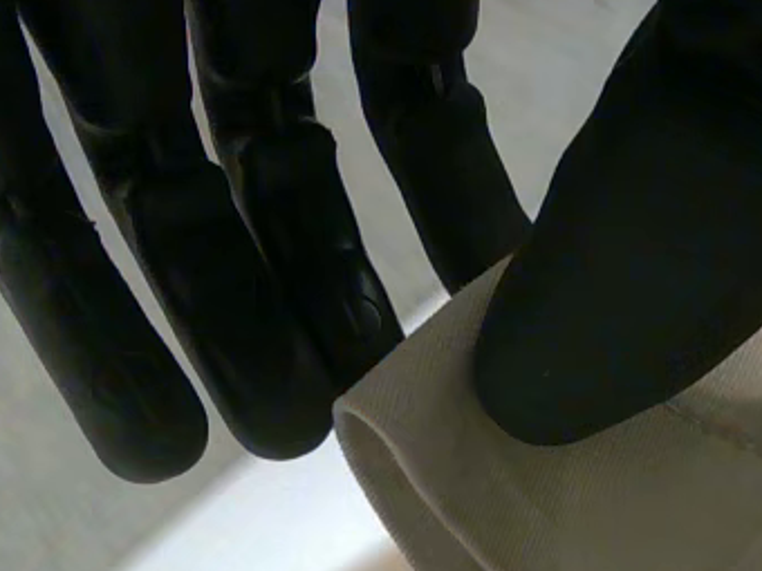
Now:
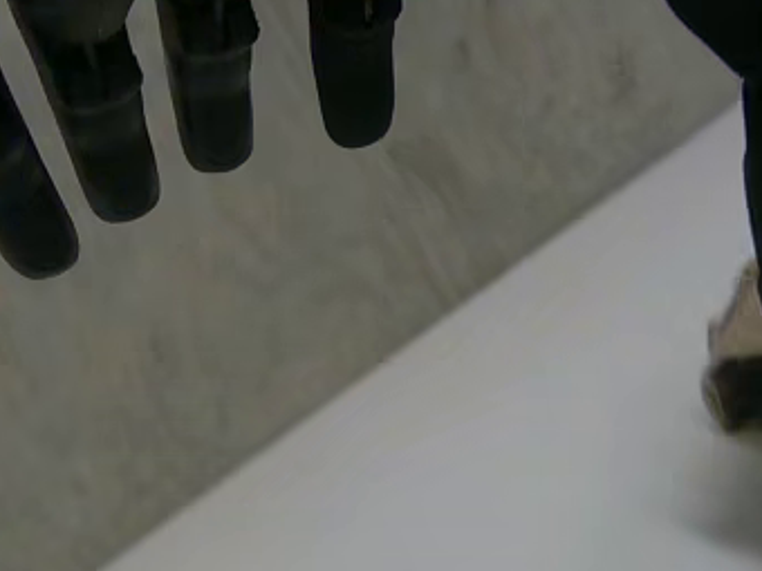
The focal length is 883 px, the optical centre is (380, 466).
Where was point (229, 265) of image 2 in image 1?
[45, 389]
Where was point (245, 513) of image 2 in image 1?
out of view
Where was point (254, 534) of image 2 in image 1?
out of view
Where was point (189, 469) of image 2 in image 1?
out of view
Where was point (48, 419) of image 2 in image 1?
out of view
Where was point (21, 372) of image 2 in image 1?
out of view
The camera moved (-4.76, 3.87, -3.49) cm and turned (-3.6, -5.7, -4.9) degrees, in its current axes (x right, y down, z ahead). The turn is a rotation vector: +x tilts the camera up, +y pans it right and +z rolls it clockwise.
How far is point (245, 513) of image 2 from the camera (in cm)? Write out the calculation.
Same point in image 1: out of view, so can't triangulate
Depth: about 56.3 cm
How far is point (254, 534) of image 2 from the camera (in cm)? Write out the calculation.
Same point in image 1: out of view, so can't triangulate
Depth: about 52.4 cm
